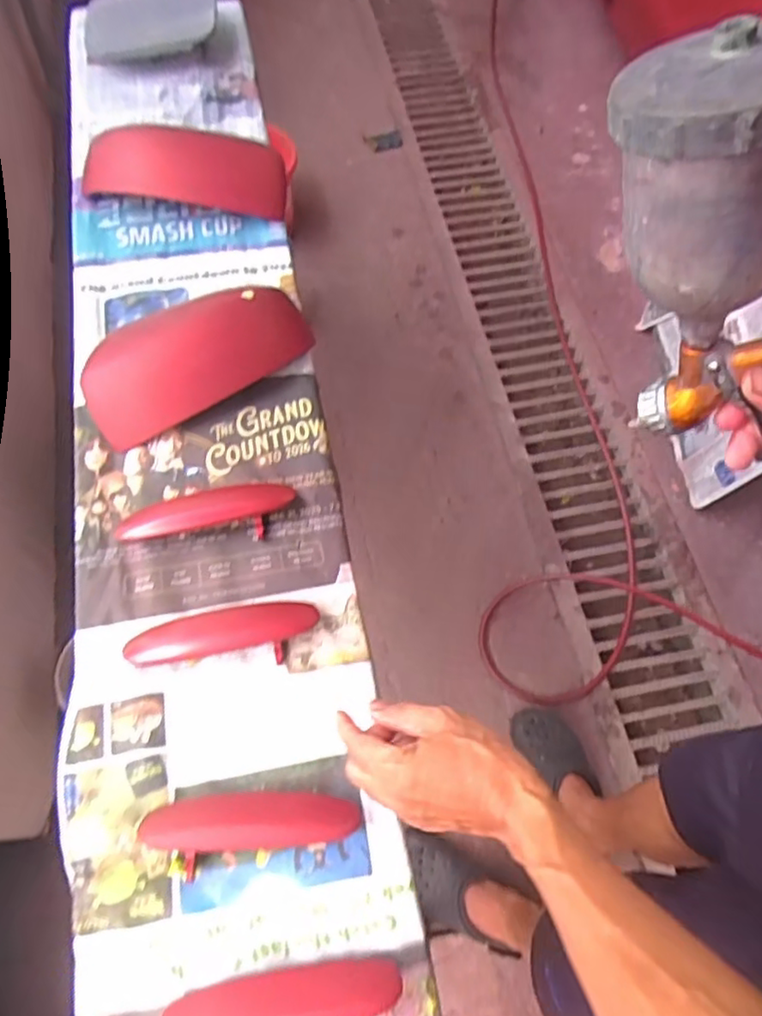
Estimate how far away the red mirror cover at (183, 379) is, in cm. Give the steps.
Opposite edges: (87, 409), (292, 302)
Physical size ≈ 24.2 cm
Apparent size = √((292 - 87)² + (409 - 302)²) = 231 px
Focal length ≈ 630 px
Depth = focal length × physical size / apparent size = 630 × 24.2 / 231 = 66.0 cm
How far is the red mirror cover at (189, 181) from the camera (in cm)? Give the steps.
Opposite edges: (88, 146), (293, 176)
Physical size ≈ 25.8 cm
Apparent size = √((293 - 88)² + (176 - 146)²) = 207 px
Depth = focal length × physical size / apparent size = 630 × 25.8 / 207 = 78.5 cm
